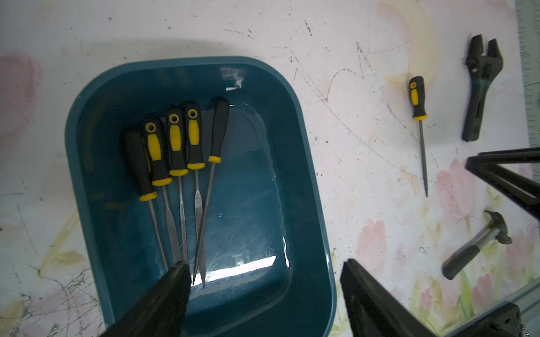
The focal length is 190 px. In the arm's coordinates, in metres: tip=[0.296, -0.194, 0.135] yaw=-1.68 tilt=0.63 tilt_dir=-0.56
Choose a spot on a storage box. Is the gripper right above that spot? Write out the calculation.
Storage box: pixel (90, 189)
Where the gripper would land: (233, 223)
Offset right in the image: about -0.102 m
Offset up in the image: about 0.037 m
Image right, in the arm's axes = (cos(yaw), sin(yaw)) = (cos(-1.68), sin(-1.68)) = (-0.109, -0.994)
Image up, in the arm's axes = (-sin(yaw), cos(yaw)) = (0.994, -0.109)
Move = offset right * image right + offset up * image up = -0.102 * (-0.109, -0.994) + 0.037 * (0.994, -0.109) = (0.048, 0.097) m
Goal = tip + move = (0.296, -0.194) + (0.048, 0.097) = (0.344, -0.097) m
Distance to move = sqrt(0.048^2 + 0.097^2) = 0.108 m
Lined up (within 0.02 m)? 0.108 >= 0.02, so no
